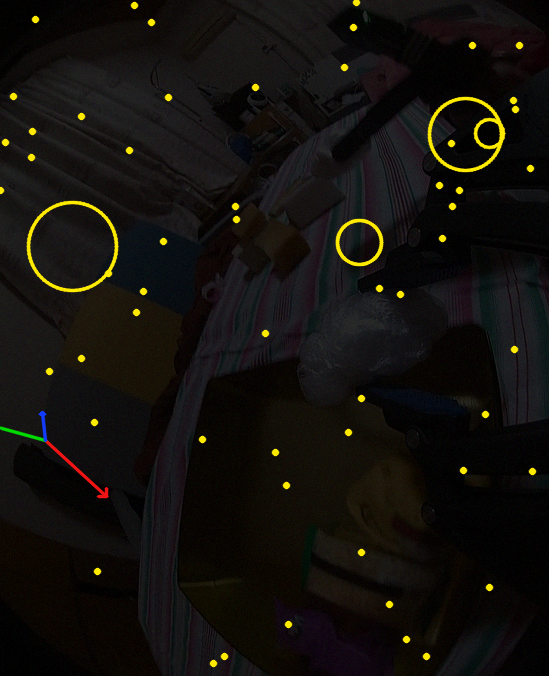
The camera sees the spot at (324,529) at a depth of 16.8 cm.
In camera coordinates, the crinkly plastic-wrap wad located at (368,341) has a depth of 10.1 cm.
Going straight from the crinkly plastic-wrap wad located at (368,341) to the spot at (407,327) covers 1.7 cm.
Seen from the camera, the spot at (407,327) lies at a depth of 9.5 cm.
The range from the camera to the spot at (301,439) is 22.8 cm.
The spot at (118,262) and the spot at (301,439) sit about 110.0 cm from each other.
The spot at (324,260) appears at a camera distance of 32.0 cm.
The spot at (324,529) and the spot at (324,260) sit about 29.6 cm from each other.
